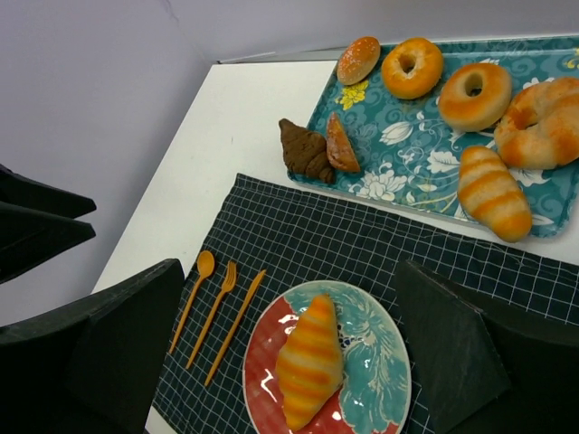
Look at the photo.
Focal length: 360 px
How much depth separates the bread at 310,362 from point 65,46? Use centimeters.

26.2 cm

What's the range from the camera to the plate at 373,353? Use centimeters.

41.2 cm

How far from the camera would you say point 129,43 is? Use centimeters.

74.4 cm

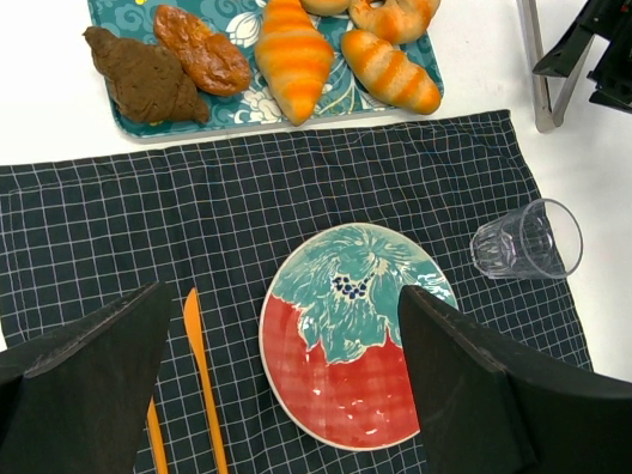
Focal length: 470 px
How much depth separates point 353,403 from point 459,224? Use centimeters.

9.9 cm

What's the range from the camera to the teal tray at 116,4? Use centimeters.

45.2 cm

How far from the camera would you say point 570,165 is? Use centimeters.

63.8 cm

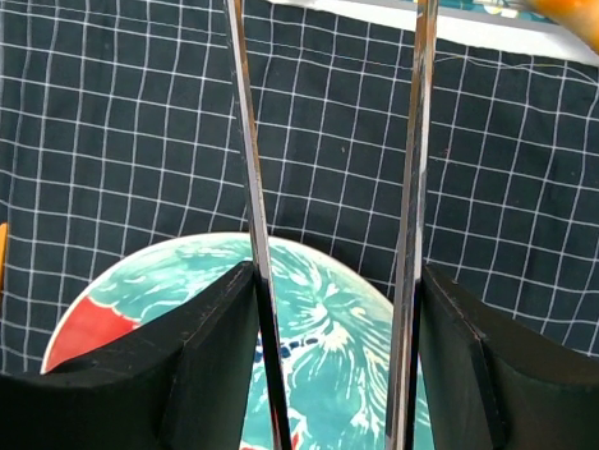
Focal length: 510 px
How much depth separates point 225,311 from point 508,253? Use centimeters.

14.2 cm

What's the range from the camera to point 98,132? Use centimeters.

27.4 cm

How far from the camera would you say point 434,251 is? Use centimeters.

25.3 cm

